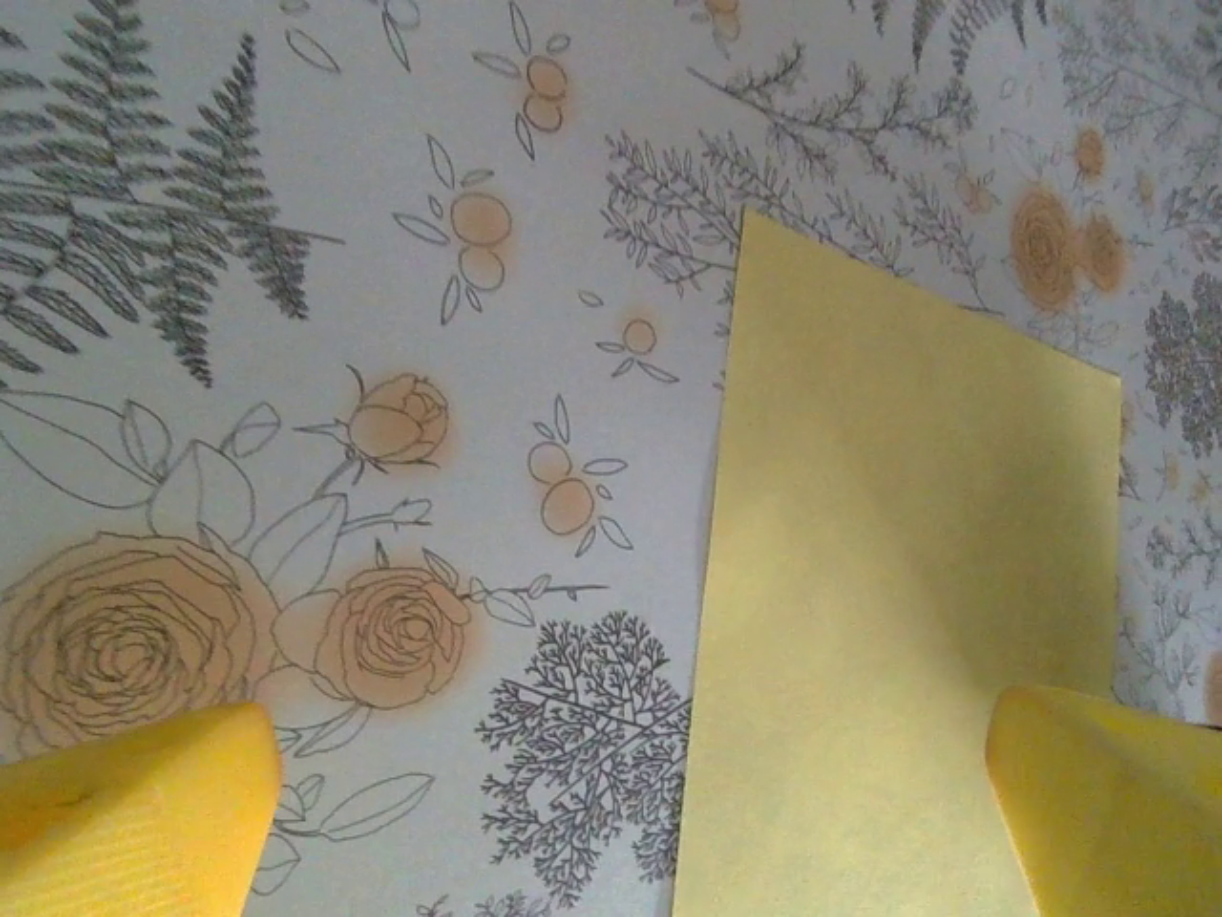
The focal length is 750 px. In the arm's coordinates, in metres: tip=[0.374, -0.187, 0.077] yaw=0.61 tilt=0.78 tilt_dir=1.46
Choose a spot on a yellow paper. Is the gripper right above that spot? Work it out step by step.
Yellow paper: pixel (913, 545)
Spot straight below the gripper: (461, 666)
Error right in the picture ≈ 0.138 m
Error up in the picture ≈ 0.021 m
Picture right, in the arm's axes = (cos(yaw), sin(yaw)) = (cos(0.61), sin(0.61)) = (0.820, 0.573)
Picture up, in the arm's axes = (-sin(yaw), cos(yaw)) = (-0.573, 0.820)
Move = error right * picture right + error up * picture up = 0.138 * (0.820, 0.573) + 0.021 * (-0.573, 0.820) = (0.101, 0.096) m
Target = tip + move = (0.374, -0.187) + (0.101, 0.096) = (0.475, -0.091) m
Length of the move = sqrt(0.101^2 + 0.096^2) = 0.139 m
Lined up (within 0.02 m)? 0.139 >= 0.02, so no
